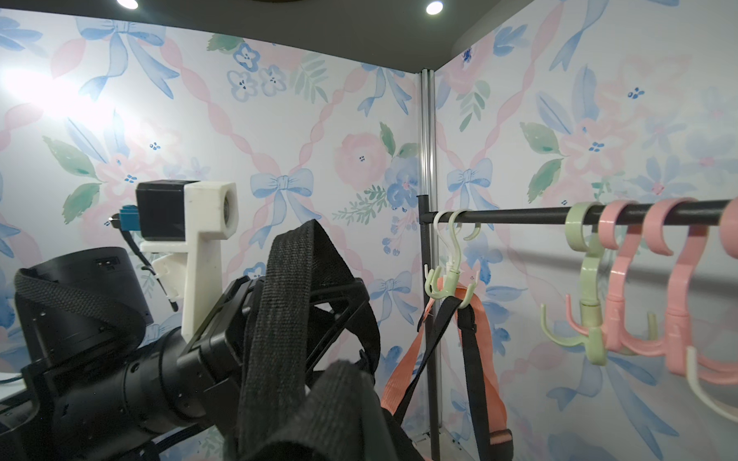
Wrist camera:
measured depth of the point at (91, 450) (cm):
16
closer to viewer the point at (92, 110) vs the point at (237, 352):
point at (237, 352)
the point at (516, 50) depth estimate (cm):
56
